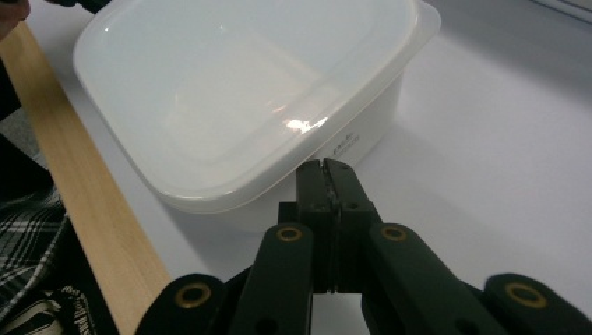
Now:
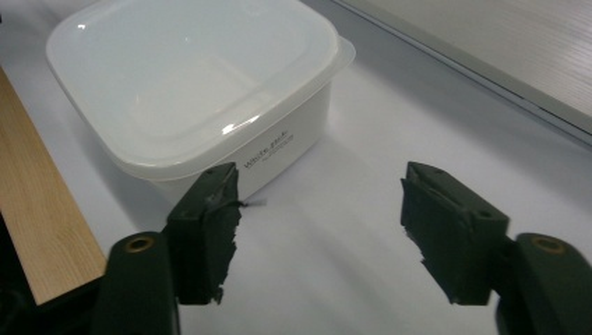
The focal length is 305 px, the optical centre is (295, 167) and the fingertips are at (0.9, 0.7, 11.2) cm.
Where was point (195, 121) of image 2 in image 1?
[247, 131]
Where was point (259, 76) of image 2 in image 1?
[319, 64]
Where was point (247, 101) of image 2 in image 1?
[311, 98]
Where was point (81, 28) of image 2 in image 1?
[106, 31]
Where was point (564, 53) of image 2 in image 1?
out of view
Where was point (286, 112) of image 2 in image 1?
[359, 109]
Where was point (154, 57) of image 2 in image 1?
[189, 56]
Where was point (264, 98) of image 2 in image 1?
[329, 94]
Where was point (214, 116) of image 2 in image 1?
[272, 119]
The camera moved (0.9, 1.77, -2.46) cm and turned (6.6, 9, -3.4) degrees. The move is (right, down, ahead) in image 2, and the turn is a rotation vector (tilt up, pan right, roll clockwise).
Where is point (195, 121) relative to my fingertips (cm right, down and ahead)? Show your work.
Match in image 1: (247, 131)
Lens distortion: small
With the camera's turn undone = (247, 131) rotated by (-6.6, -9, 3.4) degrees = (198, 161)
Shift in y = 161 - 121 = 40 px
Pixels from centre = 161 - 167 = -6 px
Depth = (focal length · move down - pixels from centre · move ahead) / shift = (305 · 1.77 - (-6) · (-2.46)) / 40 = (539.85 - 14.76) / 40 = 525.09 / 40 = 13.1 cm
Right of the camera = (x - centre x) · depth / focal length = (195 - 295) · 13.1 / 305 = -4.3 cm
Down from the camera = (y - centre y) · depth / focal length = (121 - 167) · 13.1 / 305 = -2.0 cm
From the fingertips = (right, down, depth) - fingertips = (-4.3, -2.0, 13.1) - (0.9, 0.7, 11.2) = (-5.2, -2.7, 1.9) cm
Would the fingertips close on that exact spot? no
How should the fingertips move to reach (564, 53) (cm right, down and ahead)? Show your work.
Match in image 1: out of view, so can't triangulate
Depth by eye ≈ 19.3 cm
Right of the camera ≈ 17.2 cm
Down from the camera ≈ -7.3 cm
From the fingertips = (right, down, depth) - fingertips = (17.2, -7.3, 19.3) - (0.9, 0.7, 11.2) = (16.3, -8.0, 8.1) cm
Would the fingertips close on that exact spot? no
